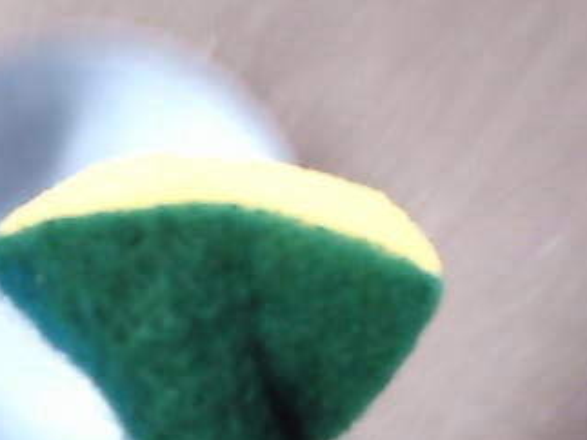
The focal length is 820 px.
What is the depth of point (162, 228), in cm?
9.8
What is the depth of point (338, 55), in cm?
52.5
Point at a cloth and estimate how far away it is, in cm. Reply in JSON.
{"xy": [222, 331], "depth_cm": 10.0}
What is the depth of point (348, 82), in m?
0.51
